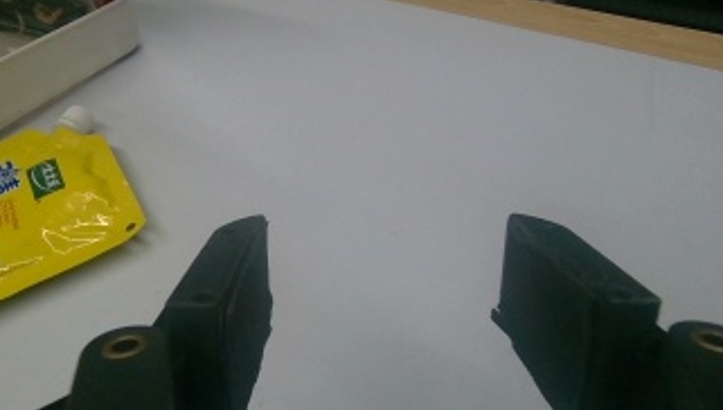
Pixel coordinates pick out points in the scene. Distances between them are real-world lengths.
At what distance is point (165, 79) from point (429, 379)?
32.0 cm

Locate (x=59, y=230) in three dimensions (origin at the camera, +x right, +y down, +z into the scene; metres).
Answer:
(-0.177, 0.015, 0.280)

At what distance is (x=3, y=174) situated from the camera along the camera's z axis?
0.32m

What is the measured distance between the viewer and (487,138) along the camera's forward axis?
34.1 centimetres

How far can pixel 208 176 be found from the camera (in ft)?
1.07

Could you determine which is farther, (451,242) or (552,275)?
(451,242)

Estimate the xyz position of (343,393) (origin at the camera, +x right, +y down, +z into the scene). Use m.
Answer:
(-0.009, 0.089, 0.229)

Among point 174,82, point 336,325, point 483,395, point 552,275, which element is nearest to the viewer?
point 552,275

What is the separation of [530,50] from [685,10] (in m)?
1.65

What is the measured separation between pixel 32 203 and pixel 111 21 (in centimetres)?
18.3

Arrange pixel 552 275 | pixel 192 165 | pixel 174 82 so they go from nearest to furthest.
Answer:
1. pixel 552 275
2. pixel 192 165
3. pixel 174 82

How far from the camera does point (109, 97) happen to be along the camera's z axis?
0.39 m

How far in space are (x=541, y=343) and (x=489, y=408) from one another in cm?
15.8

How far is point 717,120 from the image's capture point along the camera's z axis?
0.34 m

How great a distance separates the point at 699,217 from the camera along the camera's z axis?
290 mm

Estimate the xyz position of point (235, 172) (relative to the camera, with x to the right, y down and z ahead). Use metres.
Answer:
(-0.085, -0.022, 0.329)

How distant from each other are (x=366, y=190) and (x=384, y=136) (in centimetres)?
5.3

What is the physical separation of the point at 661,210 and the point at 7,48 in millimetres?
483

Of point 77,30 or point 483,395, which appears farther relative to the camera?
point 77,30

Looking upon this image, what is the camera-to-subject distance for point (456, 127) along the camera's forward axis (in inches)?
13.77

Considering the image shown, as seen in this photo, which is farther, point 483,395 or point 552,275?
point 483,395

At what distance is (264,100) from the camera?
0.38 m

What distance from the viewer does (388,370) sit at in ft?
0.77
